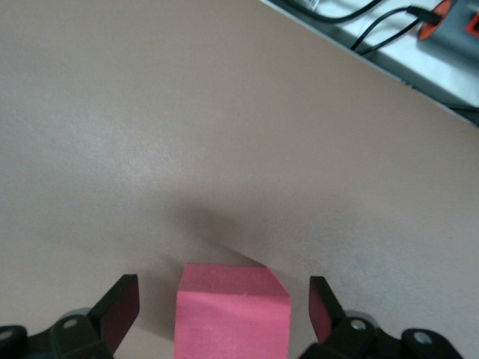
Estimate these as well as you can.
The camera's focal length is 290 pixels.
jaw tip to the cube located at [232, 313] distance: 0.7 inches
